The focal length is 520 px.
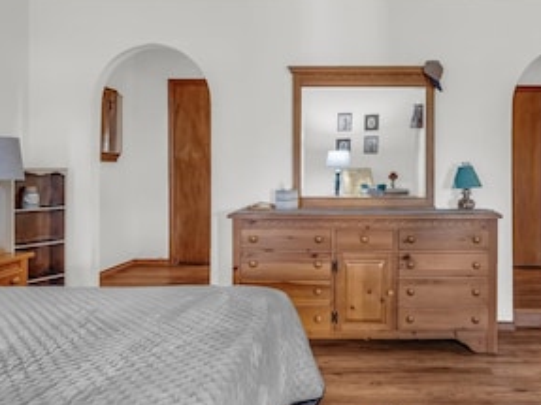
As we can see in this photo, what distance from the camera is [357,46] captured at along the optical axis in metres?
3.67

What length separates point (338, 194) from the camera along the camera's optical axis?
3.77 m

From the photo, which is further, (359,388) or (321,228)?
(321,228)

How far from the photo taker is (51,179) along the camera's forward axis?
407 cm

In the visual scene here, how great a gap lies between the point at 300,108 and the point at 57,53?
1.83 metres

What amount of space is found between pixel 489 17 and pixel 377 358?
2.47 m

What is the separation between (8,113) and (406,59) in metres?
2.81

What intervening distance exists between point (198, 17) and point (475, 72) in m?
2.05

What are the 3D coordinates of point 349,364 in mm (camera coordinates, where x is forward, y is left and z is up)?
(3088, -485, -938)

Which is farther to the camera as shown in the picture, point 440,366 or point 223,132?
point 223,132

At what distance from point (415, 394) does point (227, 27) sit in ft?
9.07

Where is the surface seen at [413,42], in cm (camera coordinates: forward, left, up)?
(360, -105, 116)

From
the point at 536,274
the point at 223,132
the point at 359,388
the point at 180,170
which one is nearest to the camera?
the point at 359,388

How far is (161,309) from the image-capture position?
5.94 ft

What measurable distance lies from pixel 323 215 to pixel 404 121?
3.27 ft

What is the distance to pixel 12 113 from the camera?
4.02 metres

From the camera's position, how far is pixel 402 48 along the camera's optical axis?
3.61m

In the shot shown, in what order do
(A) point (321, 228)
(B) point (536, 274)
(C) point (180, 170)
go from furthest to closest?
(C) point (180, 170), (B) point (536, 274), (A) point (321, 228)

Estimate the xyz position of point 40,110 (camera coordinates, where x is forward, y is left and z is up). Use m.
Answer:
(4.16, 1.64, 0.70)

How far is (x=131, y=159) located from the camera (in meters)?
5.95

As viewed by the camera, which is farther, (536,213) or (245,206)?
(536,213)

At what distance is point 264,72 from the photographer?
12.5 feet

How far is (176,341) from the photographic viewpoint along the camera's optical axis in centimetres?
147
